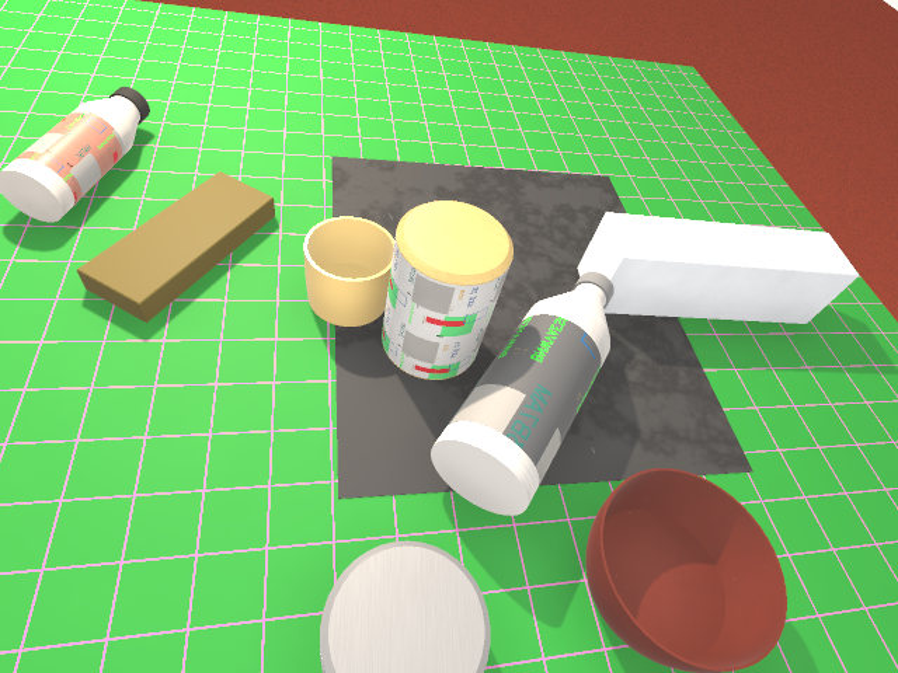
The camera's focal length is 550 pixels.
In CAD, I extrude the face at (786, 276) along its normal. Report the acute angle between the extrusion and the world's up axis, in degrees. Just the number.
88
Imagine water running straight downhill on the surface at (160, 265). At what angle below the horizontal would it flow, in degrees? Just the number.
0
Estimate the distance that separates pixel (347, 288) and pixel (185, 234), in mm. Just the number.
141
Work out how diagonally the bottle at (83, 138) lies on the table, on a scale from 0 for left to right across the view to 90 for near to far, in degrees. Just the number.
80
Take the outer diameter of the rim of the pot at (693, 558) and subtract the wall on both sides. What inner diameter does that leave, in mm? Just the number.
105
